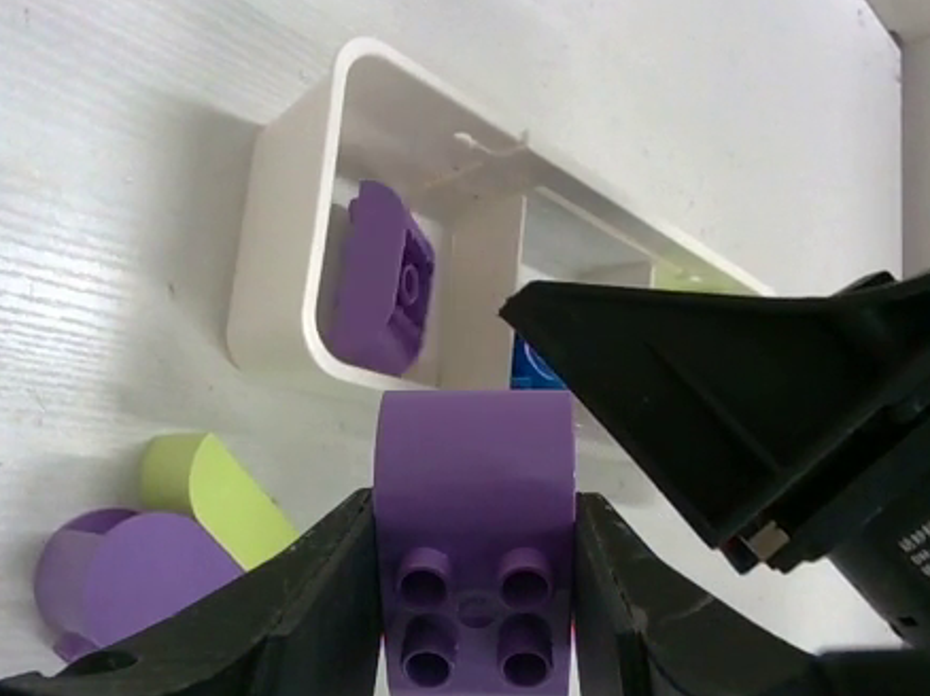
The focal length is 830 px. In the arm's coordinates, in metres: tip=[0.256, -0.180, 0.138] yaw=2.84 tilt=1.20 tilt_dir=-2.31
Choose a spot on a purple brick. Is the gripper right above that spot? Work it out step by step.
Purple brick: at (474, 470)
Where the gripper would land: (209, 513)
Offset right in the picture: about -0.015 m, ignoring height (the point only appears right of the landing spot because of the viewpoint)
Offset up in the picture: about 0.007 m
Picture right, in the arm's axes = (cos(yaw), sin(yaw)) = (cos(2.84), sin(2.84)) = (-0.955, 0.297)
Picture up, in the arm's axes = (-sin(yaw), cos(yaw)) = (-0.297, -0.955)
Move = offset right * picture right + offset up * picture up = -0.015 * (-0.955, 0.297) + 0.007 * (-0.297, -0.955) = (0.012, -0.011) m
Goal = tip + move = (0.256, -0.180) + (0.012, -0.011) = (0.268, -0.191) m
Length of the move = sqrt(0.012^2 + (-0.011)^2) = 0.016 m
Lined up (within 0.02 m)? 0.016 < 0.02, so yes
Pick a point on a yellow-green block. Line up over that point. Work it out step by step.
Yellow-green block: at (192, 476)
Where the gripper would land: (209, 513)
Offset right in the picture: about -0.005 m
Offset up in the picture: about 0.010 m
Picture right, in the arm's axes = (cos(yaw), sin(yaw)) = (cos(2.84), sin(2.84)) = (-0.955, 0.297)
Picture up, in the arm's axes = (-sin(yaw), cos(yaw)) = (-0.297, -0.955)
Move = offset right * picture right + offset up * picture up = -0.005 * (-0.955, 0.297) + 0.010 * (-0.297, -0.955) = (0.002, -0.011) m
Goal = tip + move = (0.256, -0.180) + (0.002, -0.011) = (0.258, -0.191) m
Length of the move = sqrt(0.002^2 + (-0.011)^2) = 0.011 m
Already lined up (within 0.02 m)? 0.011 < 0.02, so yes
